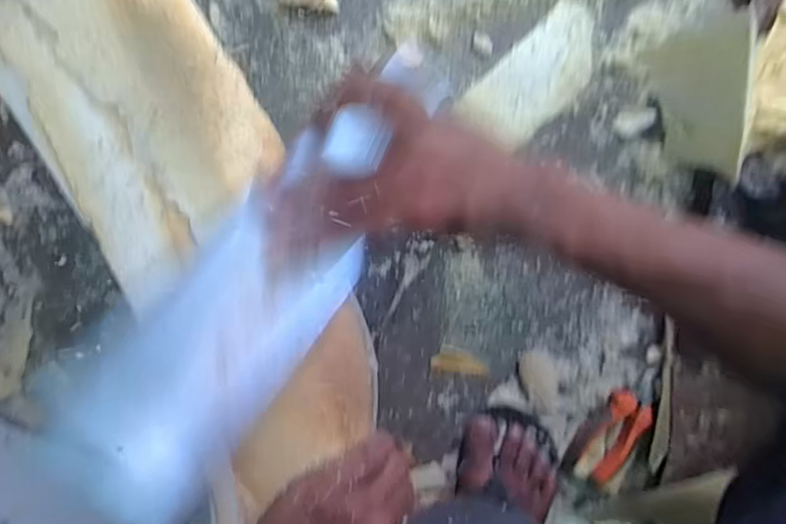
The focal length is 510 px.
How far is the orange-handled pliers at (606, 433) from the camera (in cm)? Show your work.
Edges: (631, 390), (579, 482)
Physical span across the line of sight ≈ 11.9 cm
Span in the image = sqrt((631 - 579)^2 + (482 - 390)^2) = 106 px
Distance from the camera = focal length * physical span / span in the image = 510 * 11.9 / 106 = 57.3 cm
